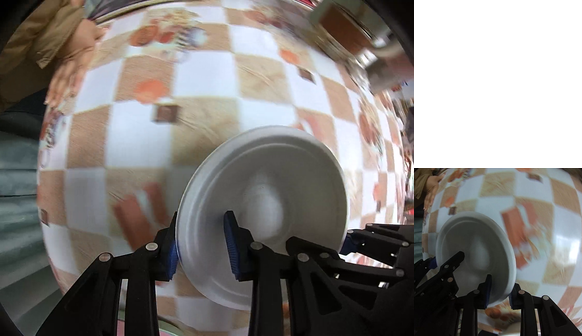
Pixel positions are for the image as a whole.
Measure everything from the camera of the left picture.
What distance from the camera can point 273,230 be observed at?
13.3cm

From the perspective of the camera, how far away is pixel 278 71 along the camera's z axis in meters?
0.141

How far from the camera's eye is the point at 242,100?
0.138 meters

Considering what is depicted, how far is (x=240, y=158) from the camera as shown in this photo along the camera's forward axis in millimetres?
105

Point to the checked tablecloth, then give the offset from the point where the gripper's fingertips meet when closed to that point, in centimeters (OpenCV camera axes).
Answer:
[145,144], offset (-5.2, -6.2, 0.4)

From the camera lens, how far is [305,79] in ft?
0.466

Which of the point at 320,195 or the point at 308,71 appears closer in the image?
the point at 320,195

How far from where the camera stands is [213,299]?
0.088m

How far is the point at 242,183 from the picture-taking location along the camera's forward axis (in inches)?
5.18

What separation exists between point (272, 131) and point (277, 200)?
2.75 inches

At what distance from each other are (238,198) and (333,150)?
0.132m

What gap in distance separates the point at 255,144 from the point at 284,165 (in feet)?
0.129

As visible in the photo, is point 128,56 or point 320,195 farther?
point 128,56

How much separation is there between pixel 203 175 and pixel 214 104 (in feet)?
0.256

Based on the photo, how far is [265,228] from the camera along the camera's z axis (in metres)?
0.133

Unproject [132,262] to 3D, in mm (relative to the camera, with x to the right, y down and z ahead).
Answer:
(-35, 42, 64)

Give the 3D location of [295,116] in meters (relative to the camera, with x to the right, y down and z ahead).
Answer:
(0.096, -0.063, 0.140)
